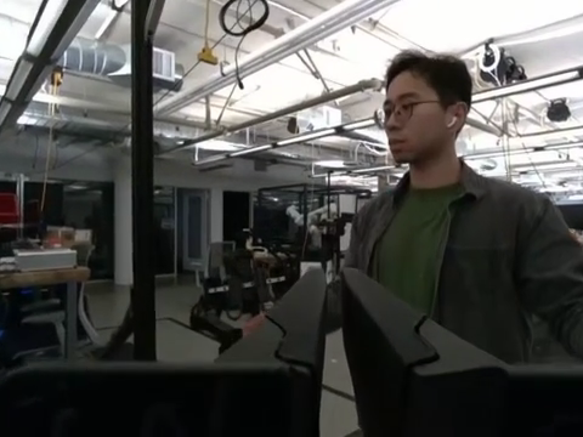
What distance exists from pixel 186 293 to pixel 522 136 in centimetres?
509.1

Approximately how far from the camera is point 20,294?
2.666 meters

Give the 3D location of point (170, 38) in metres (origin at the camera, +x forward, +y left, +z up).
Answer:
(3.678, 1.117, 1.671)

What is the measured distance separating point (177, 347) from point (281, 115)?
294.2 centimetres

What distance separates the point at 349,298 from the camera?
0.093 meters

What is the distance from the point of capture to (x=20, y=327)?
254.6 centimetres

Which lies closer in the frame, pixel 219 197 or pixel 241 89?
pixel 241 89

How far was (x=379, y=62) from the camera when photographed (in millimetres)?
4047

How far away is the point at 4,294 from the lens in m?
2.652

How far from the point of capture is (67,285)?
2.289 metres

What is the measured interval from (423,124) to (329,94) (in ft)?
12.301

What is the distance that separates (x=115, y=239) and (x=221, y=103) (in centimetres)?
232.8

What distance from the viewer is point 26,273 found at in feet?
7.108

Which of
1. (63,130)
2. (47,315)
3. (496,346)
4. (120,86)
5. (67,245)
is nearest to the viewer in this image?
(496,346)

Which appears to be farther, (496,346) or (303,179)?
(303,179)

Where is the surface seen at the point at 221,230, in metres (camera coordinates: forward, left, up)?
(5.713, 1.002, -0.167)

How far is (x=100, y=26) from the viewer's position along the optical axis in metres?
3.474

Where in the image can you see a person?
(448, 243)
